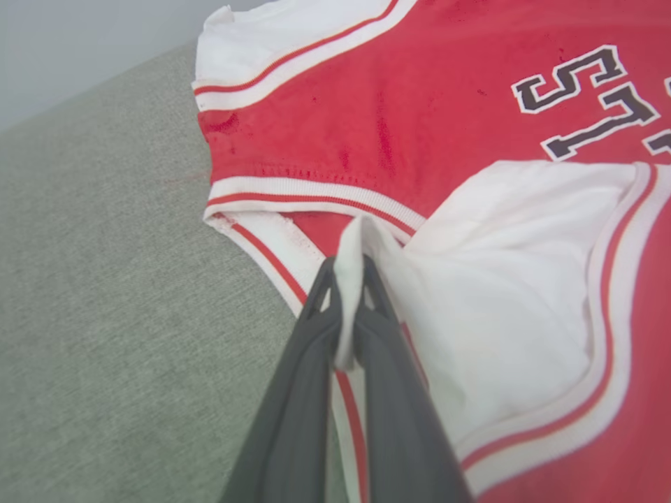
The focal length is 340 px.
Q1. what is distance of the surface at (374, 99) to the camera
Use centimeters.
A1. ~18.0 centimeters

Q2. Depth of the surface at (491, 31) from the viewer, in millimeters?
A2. ~194 millimeters

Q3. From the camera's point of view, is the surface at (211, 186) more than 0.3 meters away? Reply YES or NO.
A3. NO

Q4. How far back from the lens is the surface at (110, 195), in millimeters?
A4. ~191 millimeters

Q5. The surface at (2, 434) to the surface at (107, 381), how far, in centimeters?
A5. ~4.8 centimeters

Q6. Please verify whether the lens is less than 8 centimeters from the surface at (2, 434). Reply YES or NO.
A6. NO

